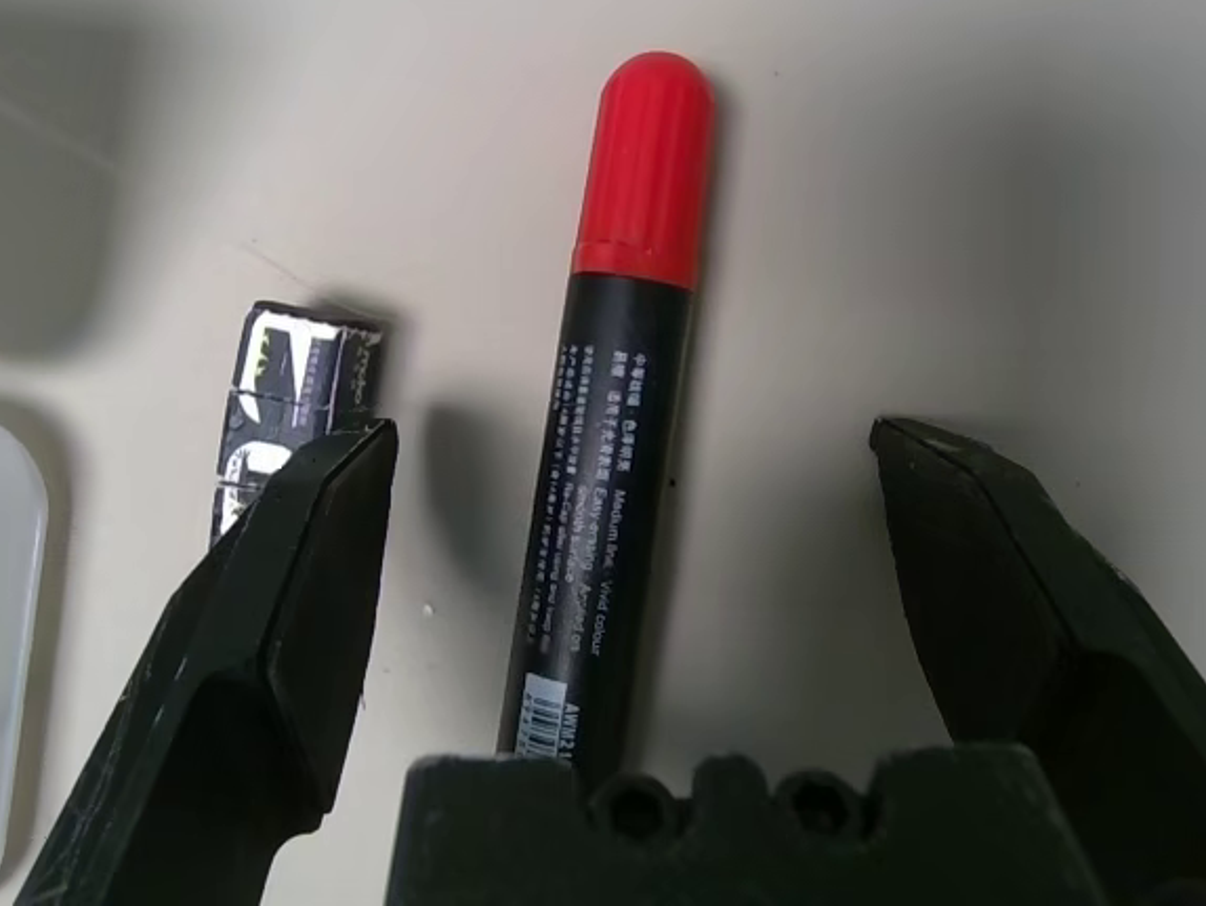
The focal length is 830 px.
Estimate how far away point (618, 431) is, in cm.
11.6
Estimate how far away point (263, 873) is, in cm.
8.4
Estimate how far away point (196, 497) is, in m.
0.134
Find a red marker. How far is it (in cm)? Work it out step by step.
Position in the image: (614, 402)
Endpoints: (548, 405), (675, 425)
Span in pixels = sqrt((675 - 548)^2 + (425 - 405)^2) = 129 px
Physical span: about 1.8 cm
Distance from the camera = focal length * physical span / span in pixels = 830 * 1.8 / 129 = 11.6 cm
